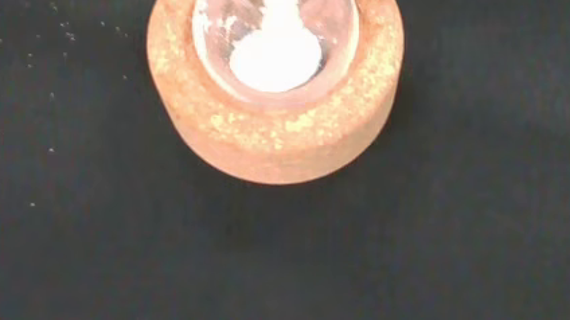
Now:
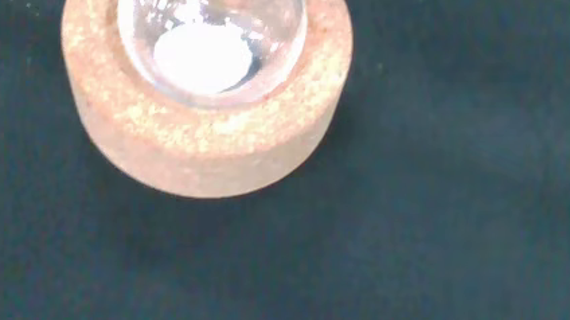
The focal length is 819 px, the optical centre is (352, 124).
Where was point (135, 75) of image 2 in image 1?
[214, 87]
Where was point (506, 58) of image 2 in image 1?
[554, 22]
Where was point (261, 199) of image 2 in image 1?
[336, 180]
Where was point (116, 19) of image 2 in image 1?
[192, 39]
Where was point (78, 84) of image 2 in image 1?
[167, 100]
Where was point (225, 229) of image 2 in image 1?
[307, 210]
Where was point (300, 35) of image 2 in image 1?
[354, 33]
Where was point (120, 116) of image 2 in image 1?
[205, 126]
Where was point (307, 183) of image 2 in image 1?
[376, 162]
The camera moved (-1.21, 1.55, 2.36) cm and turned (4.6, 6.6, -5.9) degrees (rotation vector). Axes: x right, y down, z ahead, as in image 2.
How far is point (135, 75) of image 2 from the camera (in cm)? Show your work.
Same point in image 1: (214, 87)
Lens distortion: small
With the camera's turn undone = (214, 87) rotated by (-4.6, -6.6, 5.9) degrees = (116, 133)
Shift in y = 133 - 75 = 58 px
Pixels from centre = 133 - 124 = 9 px
Depth = (focal length × move down - pixels from centre × move ahead) / shift = (819 × 1.55 - 9 × 2.36) / 58 = (1269.45 - 21.24) / 58 = 1248.21 / 58 = 21.5 cm
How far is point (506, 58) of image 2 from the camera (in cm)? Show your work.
Same point in image 1: (554, 22)
Lens distortion: small
With the camera's turn undone = (554, 22) rotated by (-4.6, -6.6, 5.9) degrees = (461, 106)
Shift in y = 106 - 58 = 48 px
Pixels from centre = 106 - 124 = -18 px
Depth = (focal length × move down - pixels from centre × move ahead) / shift = (819 × 1.55 - (-18) × 2.36) / 48 = (1269.45 - (-42.48)) / 48 = 1311.93 / 48 = 27.3 cm
